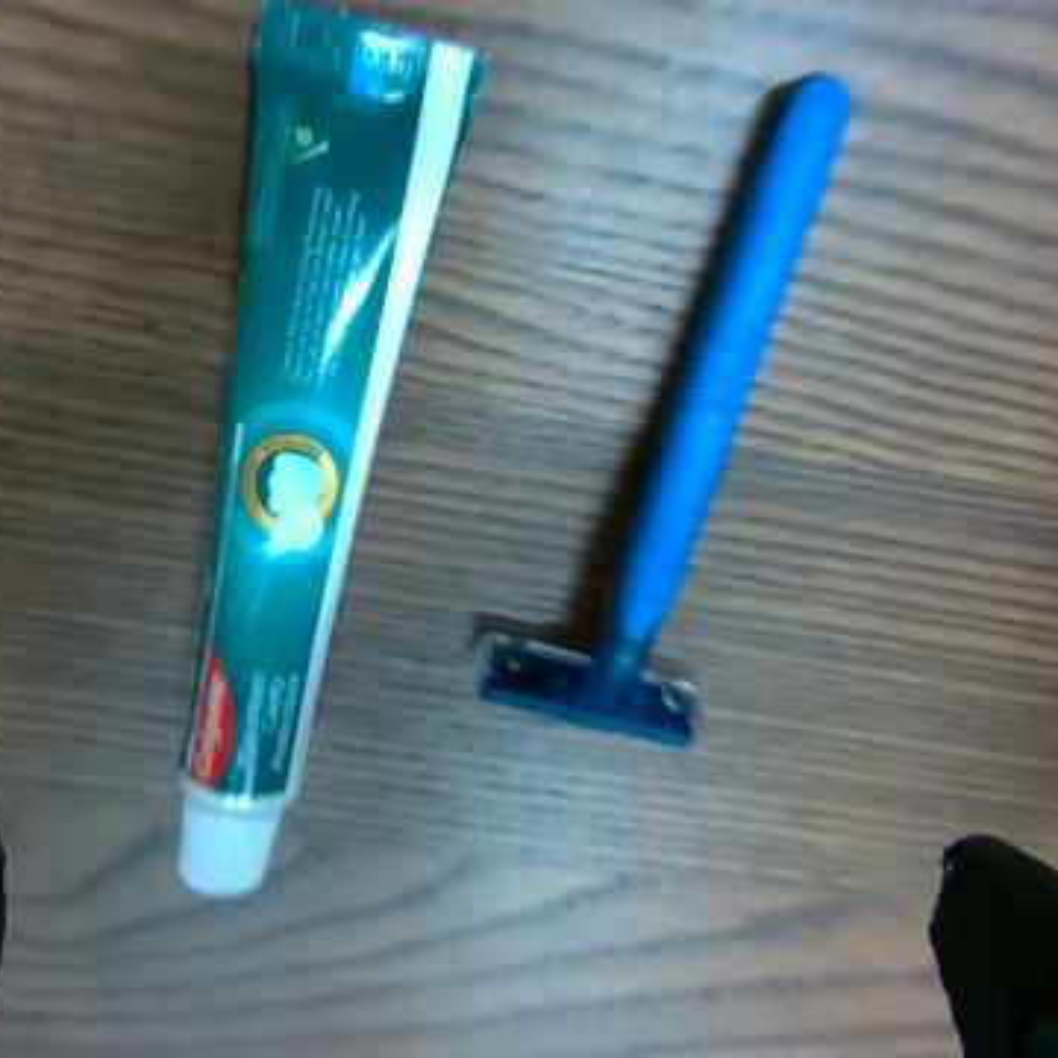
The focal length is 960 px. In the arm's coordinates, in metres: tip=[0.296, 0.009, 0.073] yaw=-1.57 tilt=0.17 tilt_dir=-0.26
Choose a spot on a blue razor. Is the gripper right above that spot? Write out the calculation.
Blue razor: at (601, 689)
Where the gripper would land: (452, 584)
Offset right in the picture ≈ 0.025 m
Offset up in the picture ≈ -0.014 m
Picture right, in the arm's axes = (cos(yaw), sin(yaw)) = (cos(-1.57), sin(-1.57)) = (0.001, -1.000)
Picture up, in the arm's axes = (-sin(yaw), cos(yaw)) = (1.000, 0.001)
Move = offset right × picture right + offset up × picture up = 0.025 × (0.001, -1.000) + (-0.014) × (1.000, 0.001) = (-0.014, -0.025) m
New position = tip + move = (0.296, 0.009) + (-0.014, -0.025) = (0.282, -0.016) m
Distance to move = √((-0.014)² + (-0.025)²) = 0.029 m
Lined up (within 0.02 m)? 0.029 ≥ 0.02, so no
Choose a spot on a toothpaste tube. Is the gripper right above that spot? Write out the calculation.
Toothpaste tube: at (365, 89)
Where the gripper would land: (452, 584)
Offset right in the picture ≈ -0.014 m
Offset up in the picture ≈ 0.082 m
Picture right, in the arm's axes = (cos(yaw), sin(yaw)) = (cos(-1.57), sin(-1.57)) = (0.001, -1.000)
Picture up, in the arm's axes = (-sin(yaw), cos(yaw)) = (1.000, 0.001)
Move = offset right × picture right + offset up × picture up = -0.014 × (0.001, -1.000) + 0.082 × (1.000, 0.001) = (0.082, 0.014) m
New position = tip + move = (0.296, 0.009) + (0.082, 0.014) = (0.378, 0.023) m
Distance to move = √(0.082² + 0.014²) = 0.083 m
Lined up (within 0.02 m)? 0.083 ≥ 0.02, so no
